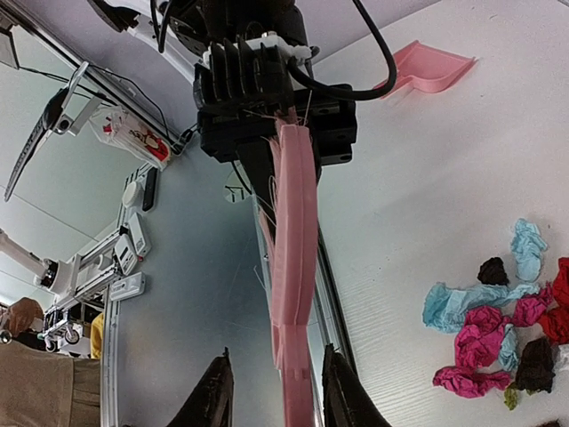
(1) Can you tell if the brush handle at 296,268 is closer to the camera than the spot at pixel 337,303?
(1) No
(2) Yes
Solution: (2)
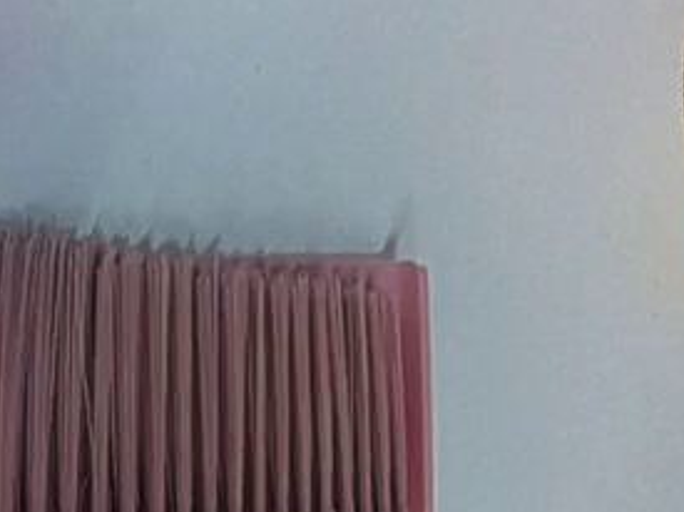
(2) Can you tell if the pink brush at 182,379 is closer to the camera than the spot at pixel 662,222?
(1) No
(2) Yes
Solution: (2)
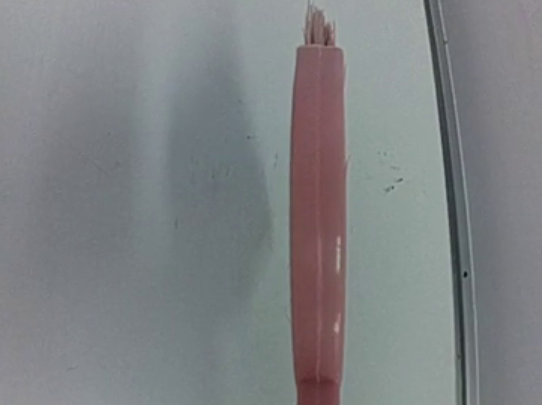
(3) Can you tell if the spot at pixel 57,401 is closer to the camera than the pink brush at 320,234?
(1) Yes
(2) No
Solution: (2)
